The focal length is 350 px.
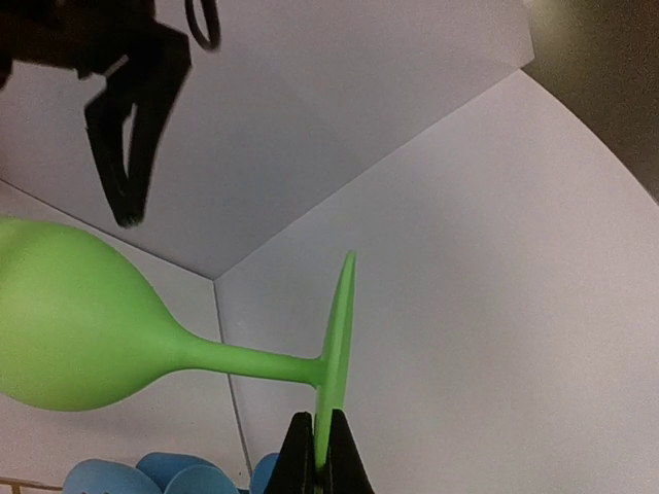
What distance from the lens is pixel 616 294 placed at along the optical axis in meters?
0.412

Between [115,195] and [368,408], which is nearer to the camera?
[115,195]

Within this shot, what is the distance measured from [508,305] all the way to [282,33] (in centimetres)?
55.5

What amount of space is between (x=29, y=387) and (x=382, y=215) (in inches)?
26.32

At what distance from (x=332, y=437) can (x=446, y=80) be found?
0.708m

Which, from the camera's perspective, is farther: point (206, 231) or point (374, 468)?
point (206, 231)

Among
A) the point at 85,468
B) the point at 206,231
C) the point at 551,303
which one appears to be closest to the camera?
the point at 85,468

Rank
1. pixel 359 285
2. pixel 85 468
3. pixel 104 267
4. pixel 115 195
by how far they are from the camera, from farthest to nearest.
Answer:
pixel 359 285
pixel 85 468
pixel 115 195
pixel 104 267

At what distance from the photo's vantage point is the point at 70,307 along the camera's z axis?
0.088 meters

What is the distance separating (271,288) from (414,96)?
20.38 inches

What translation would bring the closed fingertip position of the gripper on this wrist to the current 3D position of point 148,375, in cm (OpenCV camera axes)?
(-5.6, -1.0, 0.8)

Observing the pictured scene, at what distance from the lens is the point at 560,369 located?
0.426m

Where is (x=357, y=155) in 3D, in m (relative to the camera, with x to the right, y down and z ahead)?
(0.074, -0.193, 0.726)

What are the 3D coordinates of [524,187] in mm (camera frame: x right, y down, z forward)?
(361, -107, 556)

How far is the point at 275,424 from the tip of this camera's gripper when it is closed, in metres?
0.653

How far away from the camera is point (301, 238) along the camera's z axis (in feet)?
2.643

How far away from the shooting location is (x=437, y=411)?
0.509m

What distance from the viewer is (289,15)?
45.6cm

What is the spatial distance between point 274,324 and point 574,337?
0.585m

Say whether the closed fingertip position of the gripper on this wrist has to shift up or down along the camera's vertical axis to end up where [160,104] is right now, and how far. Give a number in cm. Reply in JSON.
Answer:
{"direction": "up", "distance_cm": 11.2}

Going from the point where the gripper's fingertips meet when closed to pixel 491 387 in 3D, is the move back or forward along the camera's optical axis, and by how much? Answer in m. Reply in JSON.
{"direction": "forward", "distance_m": 0.384}

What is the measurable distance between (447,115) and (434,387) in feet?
1.801

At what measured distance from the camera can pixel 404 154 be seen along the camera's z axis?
0.728 meters

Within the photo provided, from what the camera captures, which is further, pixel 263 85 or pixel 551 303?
pixel 263 85

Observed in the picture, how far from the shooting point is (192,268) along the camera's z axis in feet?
2.801

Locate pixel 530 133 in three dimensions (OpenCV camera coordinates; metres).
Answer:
(0.402, -0.221, 0.579)

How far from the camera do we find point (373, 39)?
20.57 inches
